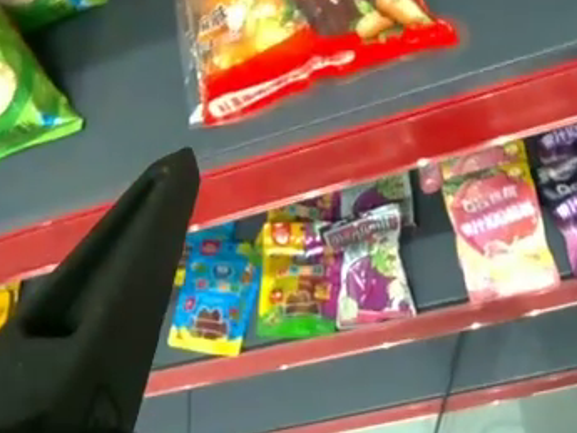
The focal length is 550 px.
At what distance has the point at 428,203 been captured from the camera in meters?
0.734

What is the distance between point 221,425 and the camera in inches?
44.95

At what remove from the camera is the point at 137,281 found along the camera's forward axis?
0.321ft

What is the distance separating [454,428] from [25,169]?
0.880 meters

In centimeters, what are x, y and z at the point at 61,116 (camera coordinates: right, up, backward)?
(-16.5, 7.4, -43.0)

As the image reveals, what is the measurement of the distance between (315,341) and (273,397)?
44.7 cm

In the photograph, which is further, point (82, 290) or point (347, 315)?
point (347, 315)

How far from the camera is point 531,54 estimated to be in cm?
30.3

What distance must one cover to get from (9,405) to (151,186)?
0.049m

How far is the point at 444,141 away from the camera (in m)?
0.334

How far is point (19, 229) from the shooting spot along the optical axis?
1.393 feet

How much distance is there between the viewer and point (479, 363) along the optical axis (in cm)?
98.6

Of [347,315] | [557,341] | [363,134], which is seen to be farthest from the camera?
[557,341]

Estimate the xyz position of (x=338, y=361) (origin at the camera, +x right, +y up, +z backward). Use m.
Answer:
(0.102, -0.288, -1.092)

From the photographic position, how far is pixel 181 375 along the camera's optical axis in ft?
2.587

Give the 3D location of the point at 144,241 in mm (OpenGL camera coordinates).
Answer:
(-24, -4, -100)

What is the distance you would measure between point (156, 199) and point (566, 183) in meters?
0.667

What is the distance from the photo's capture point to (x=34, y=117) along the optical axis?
0.420 m

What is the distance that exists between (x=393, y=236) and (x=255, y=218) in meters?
0.218

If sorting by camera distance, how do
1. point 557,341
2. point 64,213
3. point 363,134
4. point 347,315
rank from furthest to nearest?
point 557,341
point 347,315
point 64,213
point 363,134

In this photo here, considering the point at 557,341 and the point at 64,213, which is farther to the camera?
the point at 557,341

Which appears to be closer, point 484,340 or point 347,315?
point 347,315

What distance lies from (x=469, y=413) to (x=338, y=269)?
492 millimetres
